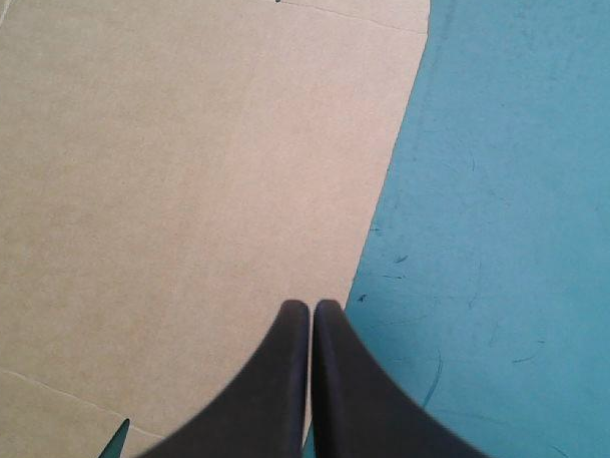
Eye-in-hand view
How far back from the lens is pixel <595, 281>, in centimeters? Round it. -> Around 29 cm.
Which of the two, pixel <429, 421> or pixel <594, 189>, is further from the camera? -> Pixel <594, 189>.
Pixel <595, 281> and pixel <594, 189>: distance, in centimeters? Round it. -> Around 5 cm.
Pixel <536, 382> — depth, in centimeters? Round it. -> Around 28 cm.
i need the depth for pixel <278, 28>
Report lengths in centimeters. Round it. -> Around 32 cm.
